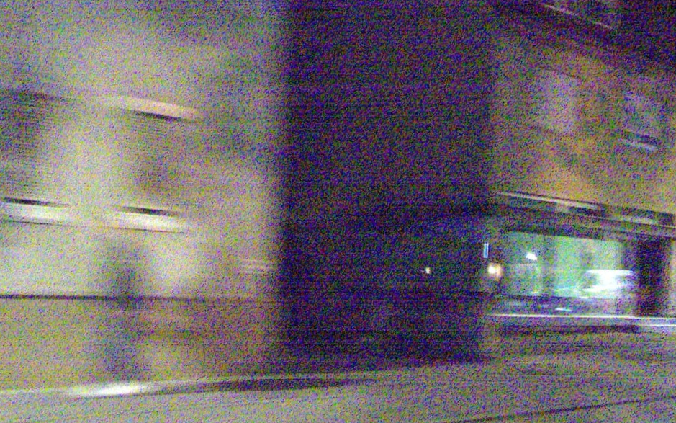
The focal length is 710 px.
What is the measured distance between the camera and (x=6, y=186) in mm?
7647

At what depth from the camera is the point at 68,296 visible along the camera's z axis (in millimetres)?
7863

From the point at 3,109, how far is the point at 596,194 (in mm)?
16669

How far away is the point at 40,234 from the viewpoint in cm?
779

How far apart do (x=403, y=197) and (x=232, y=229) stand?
11.3 meters

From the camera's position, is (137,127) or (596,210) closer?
(137,127)

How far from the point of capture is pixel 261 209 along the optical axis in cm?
973

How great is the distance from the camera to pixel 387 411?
23.8 ft

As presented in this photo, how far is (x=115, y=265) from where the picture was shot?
764 cm

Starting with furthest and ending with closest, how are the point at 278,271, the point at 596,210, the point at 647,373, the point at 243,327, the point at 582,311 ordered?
the point at 278,271, the point at 596,210, the point at 582,311, the point at 647,373, the point at 243,327

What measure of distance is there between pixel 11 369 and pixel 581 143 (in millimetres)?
16438

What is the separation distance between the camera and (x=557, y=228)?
2173 centimetres

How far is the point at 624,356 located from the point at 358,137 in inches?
421

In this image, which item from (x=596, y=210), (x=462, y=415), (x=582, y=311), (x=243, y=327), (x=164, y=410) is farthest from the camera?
(x=596, y=210)

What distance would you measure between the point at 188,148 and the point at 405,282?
35.2 ft

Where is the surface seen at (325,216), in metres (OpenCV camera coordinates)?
(-0.45, 0.17, 22.52)

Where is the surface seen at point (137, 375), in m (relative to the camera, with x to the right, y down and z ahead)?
(-2.25, 1.75, 7.61)

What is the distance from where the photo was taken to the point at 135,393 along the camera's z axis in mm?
7400

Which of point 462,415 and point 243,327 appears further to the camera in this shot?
point 243,327

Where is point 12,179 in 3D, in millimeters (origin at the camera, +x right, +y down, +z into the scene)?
(-3674, -373, 7680)

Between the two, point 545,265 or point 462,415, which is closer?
point 462,415

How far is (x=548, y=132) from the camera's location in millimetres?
19326

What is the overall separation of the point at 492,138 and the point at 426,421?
1172 cm
